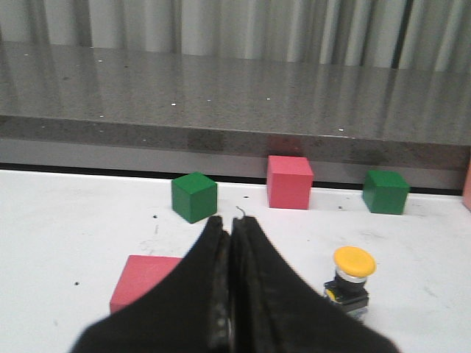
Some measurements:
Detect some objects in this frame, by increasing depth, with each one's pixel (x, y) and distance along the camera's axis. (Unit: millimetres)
1. red block: [140, 273]; 325 mm
2. bottle with yellow cap: [346, 291]; 342 mm
3. green block: [194, 195]; 478 mm
4. red block: [290, 179]; 520 mm
5. green block: [384, 192]; 533 mm

